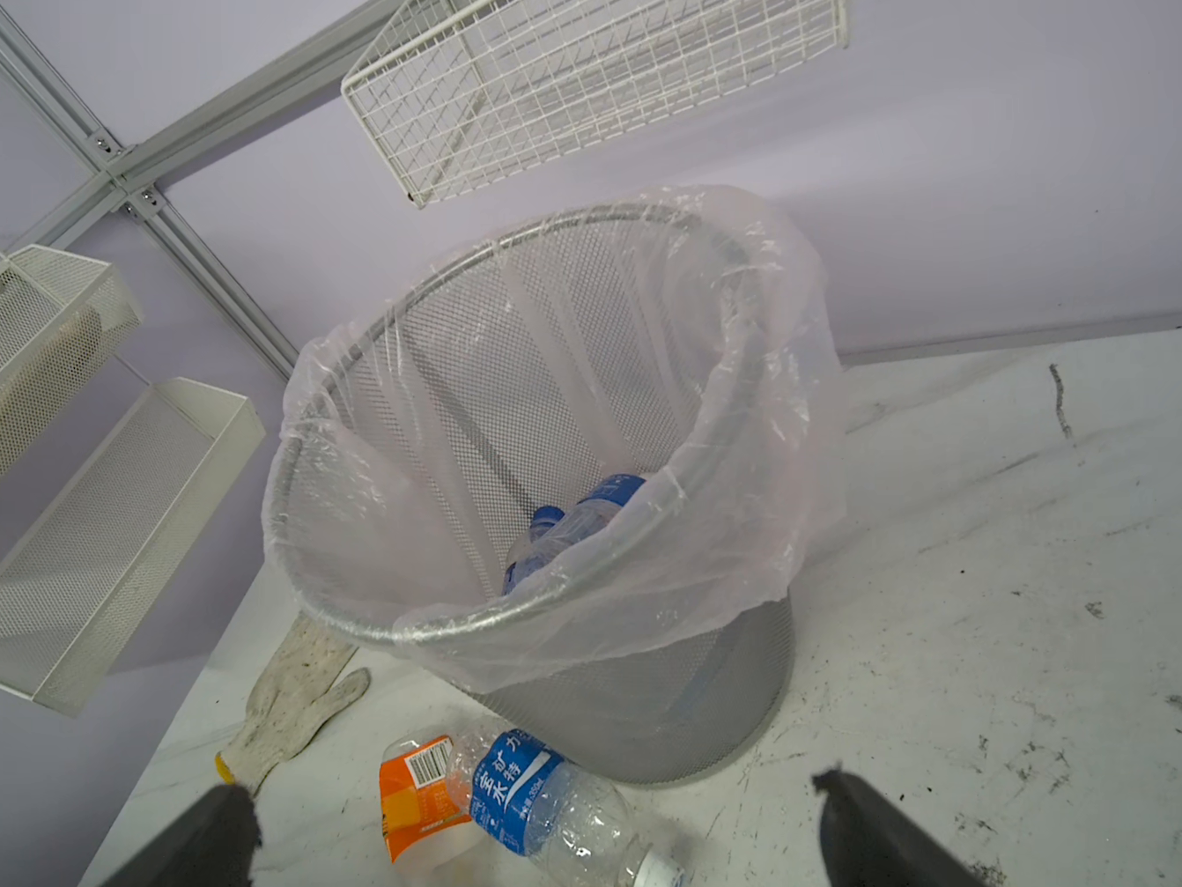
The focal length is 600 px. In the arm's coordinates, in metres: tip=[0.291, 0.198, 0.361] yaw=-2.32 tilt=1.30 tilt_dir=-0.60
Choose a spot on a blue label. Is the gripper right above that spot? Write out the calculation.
Blue label: pixel (517, 766)
Going straight down, the gripper lands: below the image
Gap right in the image ≈ -0.143 m
Gap up in the image ≈ 0.120 m
Image right, in the arm's axes = (cos(yaw), sin(yaw)) = (cos(-2.32), sin(-2.32)) = (-0.681, -0.732)
Image up, in the arm's axes = (-sin(yaw), cos(yaw)) = (0.732, -0.681)
Move = gap right × image right + gap up × image up = -0.143 × (-0.681, -0.732) + 0.120 × (0.732, -0.681) = (0.185, 0.023) m
Goal = tip + move = (0.291, 0.198) + (0.185, 0.023) = (0.476, 0.221) m
Distance to move = √(0.185² + 0.023²) = 0.186 m
Lined up (within 0.02 m)? 0.186 ≥ 0.02, so no
